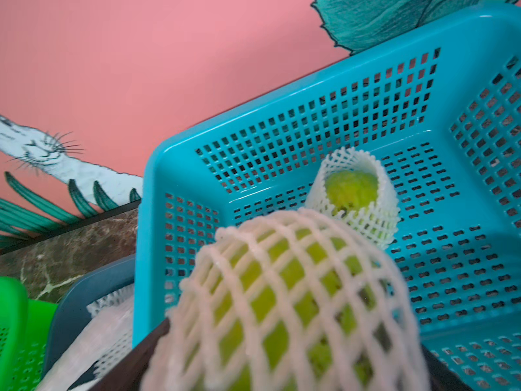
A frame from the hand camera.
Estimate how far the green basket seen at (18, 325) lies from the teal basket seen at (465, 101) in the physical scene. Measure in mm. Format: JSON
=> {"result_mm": 497}
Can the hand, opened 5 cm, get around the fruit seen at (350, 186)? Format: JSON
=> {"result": true}
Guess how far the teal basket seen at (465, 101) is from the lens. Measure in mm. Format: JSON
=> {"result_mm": 219}
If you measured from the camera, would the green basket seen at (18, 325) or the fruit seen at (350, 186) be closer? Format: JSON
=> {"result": "fruit"}
